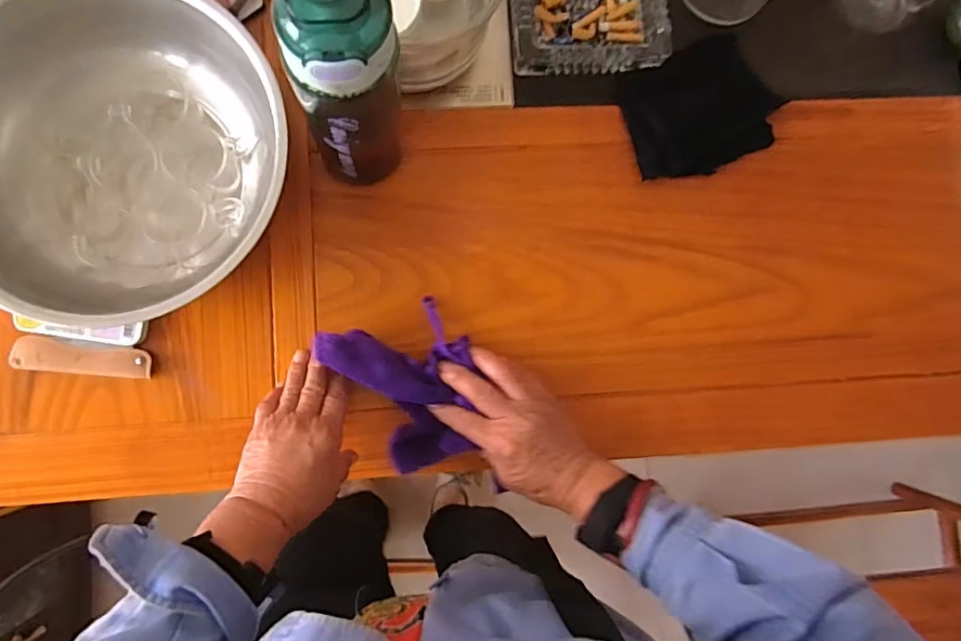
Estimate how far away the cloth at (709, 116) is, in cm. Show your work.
Edge pixels: (637, 166), (783, 99)
Actual size ≈ 15.7 cm
Size in pixels = √((783 - 637)² + (166 - 99)²) = 161 px
Focal length ≈ 570 px
Distance = focal length × actual size / size in pixels = 570 × 15.7 / 161 = 55.6 cm
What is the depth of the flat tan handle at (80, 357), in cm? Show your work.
Edge pixels: (10, 351), (152, 364)
Actual size ≈ 12.6 cm
Size in pixels = √((152 - 10)² + (364 - 351)²) = 143 px
Distance = focal length × actual size / size in pixels = 570 × 12.6 / 143 = 50.2 cm
